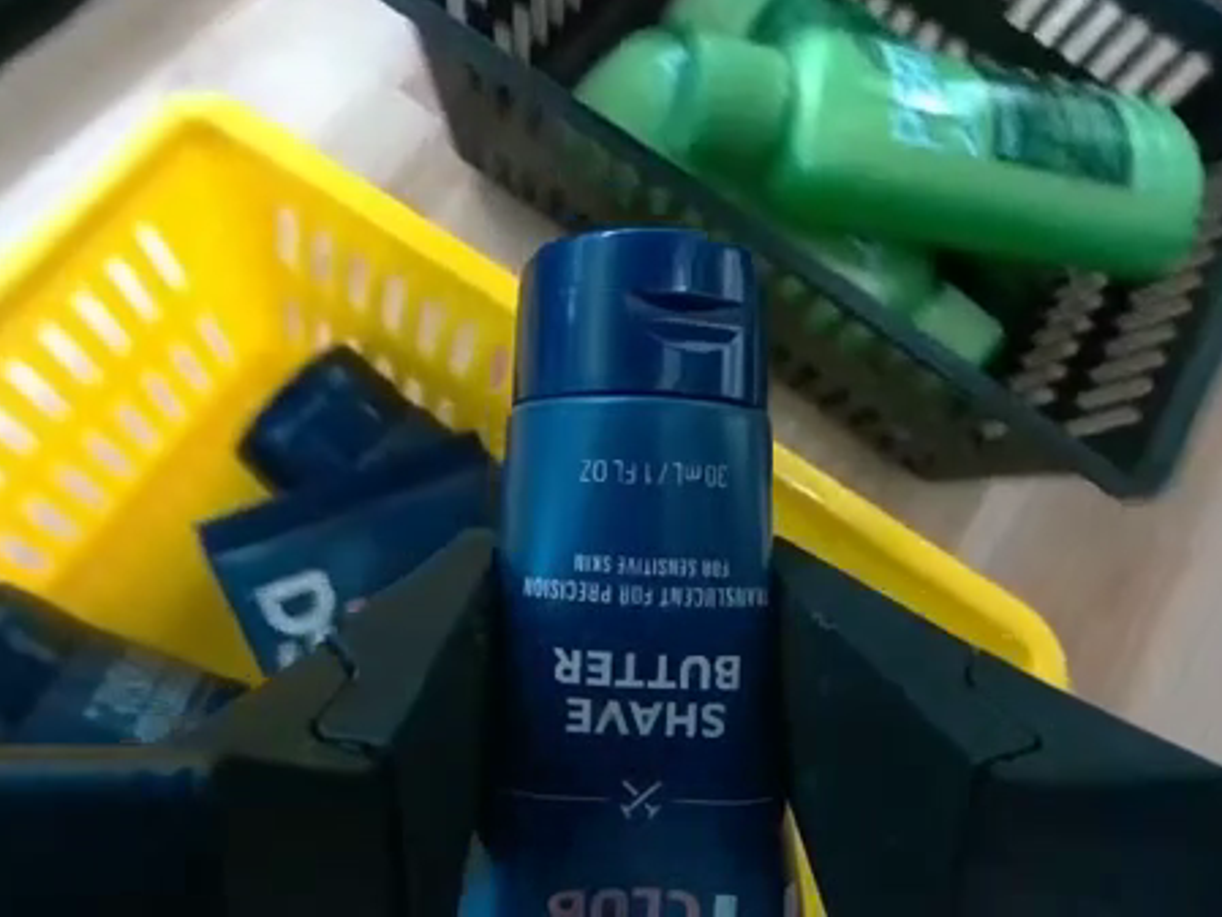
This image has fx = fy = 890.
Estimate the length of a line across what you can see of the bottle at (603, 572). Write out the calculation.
Actual span ~ 2.8 cm
Edges: (502, 572), (766, 572)
Span in the image = 766 - 502 = 264 px
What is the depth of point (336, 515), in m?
0.137
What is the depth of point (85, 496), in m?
0.151
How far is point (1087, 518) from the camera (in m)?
0.191
